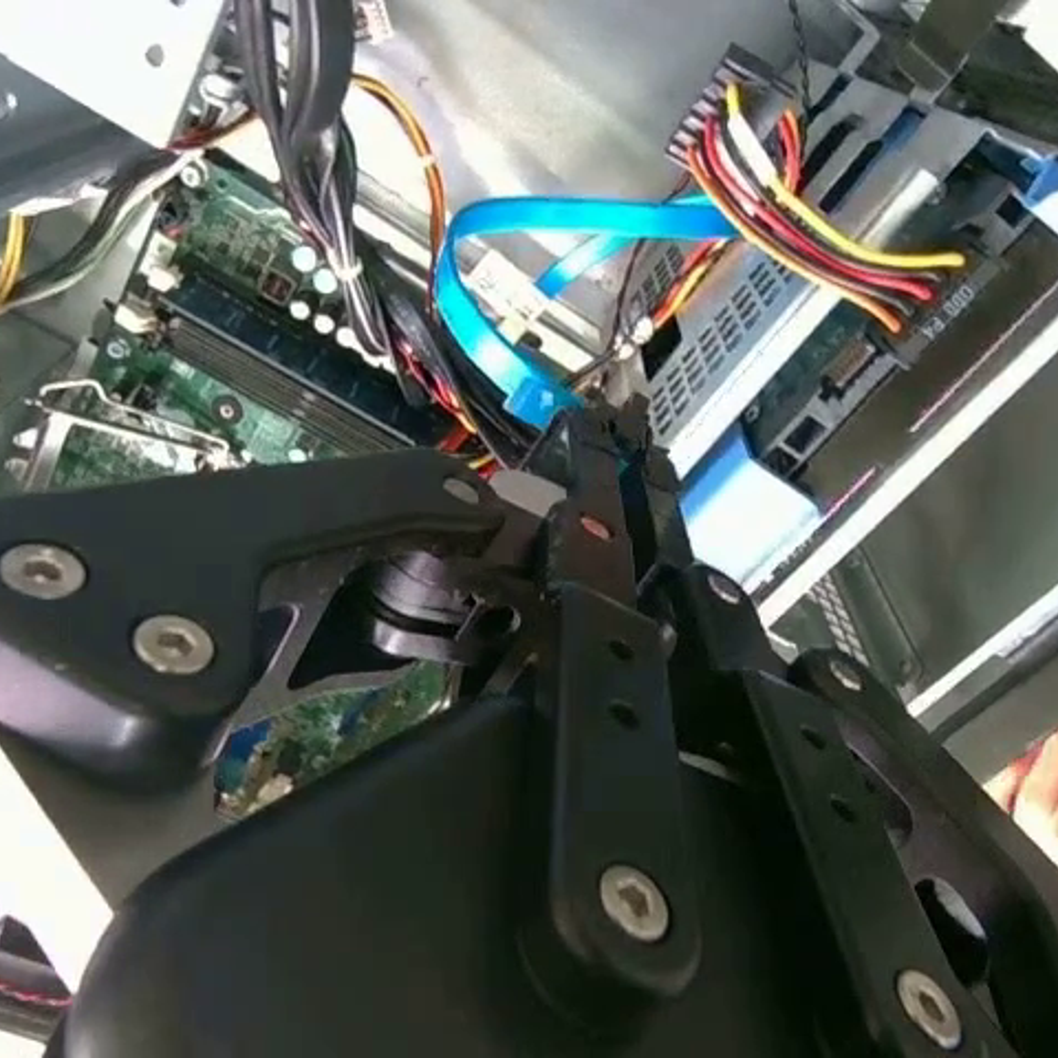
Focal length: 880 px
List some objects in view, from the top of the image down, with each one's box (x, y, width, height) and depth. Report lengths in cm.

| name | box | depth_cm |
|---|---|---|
| black cable bundle | [234, 0, 163, 361] | 21.6 |
| green circuit board | [174, 168, 148, 141] | 29.6 |
| blue flat cable | [536, 194, 172, 104] | 26.3 |
| black cable bundle | [364, 247, 174, 220] | 26.0 |
| green circuit board | [51, 328, 291, 159] | 32.2 |
| green circuit board | [225, 663, 220, 153] | 42.9 |

